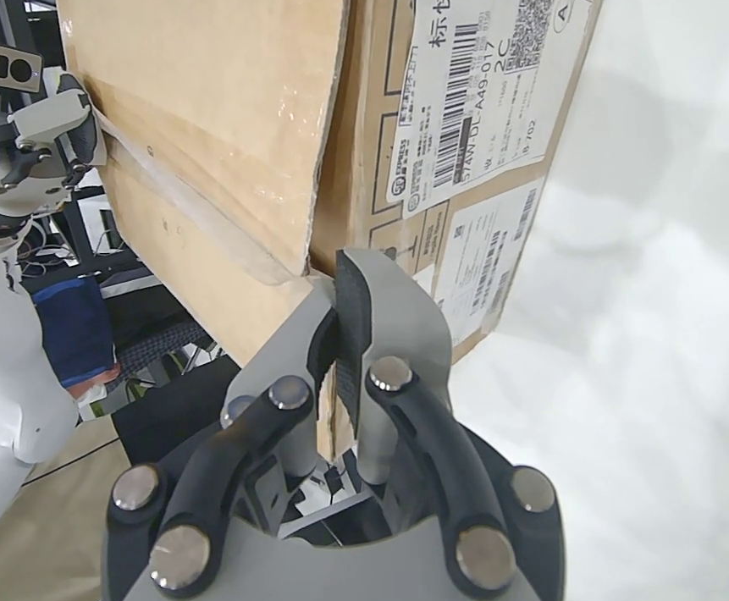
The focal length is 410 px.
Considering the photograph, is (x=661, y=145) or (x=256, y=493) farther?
(x=661, y=145)

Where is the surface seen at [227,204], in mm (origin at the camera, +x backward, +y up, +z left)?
(-169, 39, 59)

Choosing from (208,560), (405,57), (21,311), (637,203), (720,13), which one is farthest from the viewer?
(21,311)

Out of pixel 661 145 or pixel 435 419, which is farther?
pixel 661 145

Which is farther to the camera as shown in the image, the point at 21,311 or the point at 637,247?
the point at 21,311

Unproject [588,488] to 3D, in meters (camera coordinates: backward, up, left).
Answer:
(-0.305, -0.137, -0.161)

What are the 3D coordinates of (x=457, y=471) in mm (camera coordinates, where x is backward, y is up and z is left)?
(-68, -28, -15)

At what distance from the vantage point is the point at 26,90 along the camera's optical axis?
0.886ft

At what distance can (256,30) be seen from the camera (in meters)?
0.114

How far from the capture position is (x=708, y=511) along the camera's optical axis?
246 millimetres

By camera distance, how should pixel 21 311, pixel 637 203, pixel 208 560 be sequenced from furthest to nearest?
1. pixel 21 311
2. pixel 637 203
3. pixel 208 560

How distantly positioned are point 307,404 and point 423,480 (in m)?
0.026

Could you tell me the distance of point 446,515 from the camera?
6.4 cm

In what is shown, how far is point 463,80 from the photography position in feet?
0.430

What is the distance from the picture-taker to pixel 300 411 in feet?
0.269

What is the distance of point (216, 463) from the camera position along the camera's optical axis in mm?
70

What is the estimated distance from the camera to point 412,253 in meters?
0.167

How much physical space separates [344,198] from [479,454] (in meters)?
0.083

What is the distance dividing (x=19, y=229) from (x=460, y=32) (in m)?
0.403

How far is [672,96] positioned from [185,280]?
0.293 meters

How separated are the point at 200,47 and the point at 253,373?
12.5 cm

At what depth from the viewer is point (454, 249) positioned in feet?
0.630

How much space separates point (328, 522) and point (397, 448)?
883 millimetres
